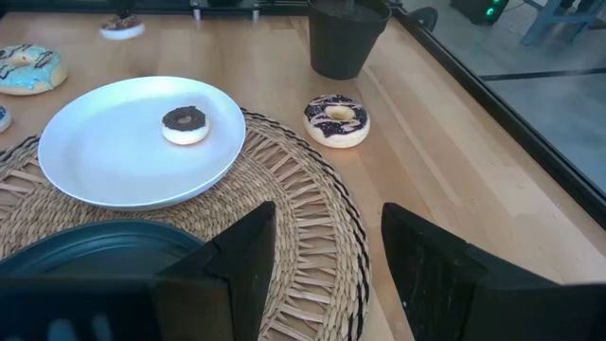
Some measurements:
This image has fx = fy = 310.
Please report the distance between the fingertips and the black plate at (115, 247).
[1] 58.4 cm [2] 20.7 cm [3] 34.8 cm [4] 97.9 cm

[2]

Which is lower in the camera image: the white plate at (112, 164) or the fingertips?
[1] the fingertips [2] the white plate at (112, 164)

[1]

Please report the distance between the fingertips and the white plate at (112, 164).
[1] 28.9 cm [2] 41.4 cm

[1]

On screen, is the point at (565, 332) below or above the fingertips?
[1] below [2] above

[1]

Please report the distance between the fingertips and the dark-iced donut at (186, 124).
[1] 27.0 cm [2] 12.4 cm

[1]

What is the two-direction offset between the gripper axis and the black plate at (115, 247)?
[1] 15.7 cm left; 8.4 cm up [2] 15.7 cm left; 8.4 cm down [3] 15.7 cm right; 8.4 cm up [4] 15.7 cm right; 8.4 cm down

[2]

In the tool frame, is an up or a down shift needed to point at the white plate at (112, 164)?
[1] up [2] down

[2]

